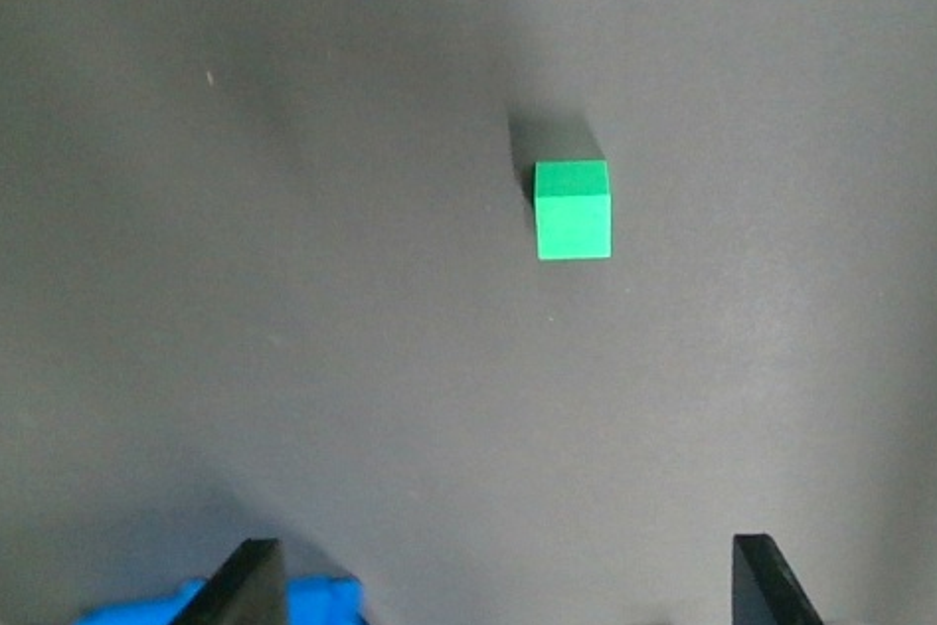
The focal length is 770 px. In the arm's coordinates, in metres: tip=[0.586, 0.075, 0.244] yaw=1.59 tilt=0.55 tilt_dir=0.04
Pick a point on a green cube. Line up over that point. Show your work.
Green cube: pixel (572, 206)
Spot straight below the gripper: (525, 117)
Offset right in the picture: about 0.020 m
Offset up in the picture: about -0.029 m
Picture right, in the arm's axes = (cos(yaw), sin(yaw)) = (cos(1.59), sin(1.59)) = (-0.019, 1.000)
Picture up, in the arm's axes = (-sin(yaw), cos(yaw)) = (-1.000, -0.019)
Move = offset right * picture right + offset up * picture up = 0.020 * (-0.019, 1.000) + (-0.029) * (-1.000, -0.019) = (0.029, 0.021) m
Target = tip + move = (0.586, 0.075) + (0.029, 0.021) = (0.615, 0.096) m
Length of the move = sqrt(0.029^2 + 0.021^2) = 0.036 m
Lined up before moving (within 0.02 m)? 0.036 >= 0.02, so no
